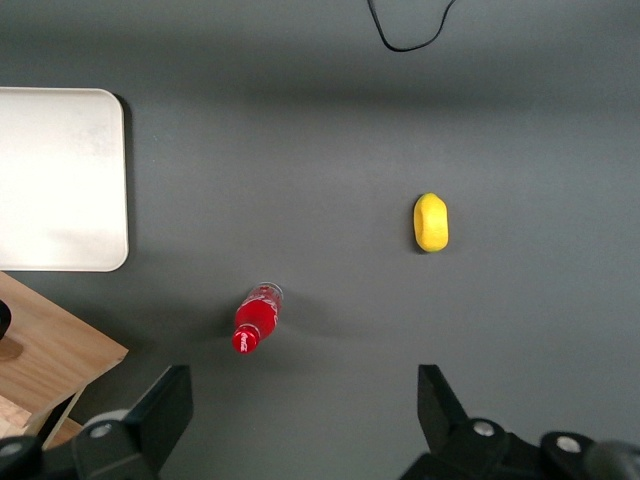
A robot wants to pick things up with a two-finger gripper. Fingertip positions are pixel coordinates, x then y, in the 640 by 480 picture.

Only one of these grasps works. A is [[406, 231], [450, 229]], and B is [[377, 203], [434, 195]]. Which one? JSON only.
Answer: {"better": "A", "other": "slips"}

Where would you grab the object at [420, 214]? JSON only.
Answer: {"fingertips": [[404, 236], [452, 207]]}

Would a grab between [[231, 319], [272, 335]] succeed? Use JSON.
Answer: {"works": true}

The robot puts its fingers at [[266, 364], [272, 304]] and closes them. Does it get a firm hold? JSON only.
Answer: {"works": false, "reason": "slips"}

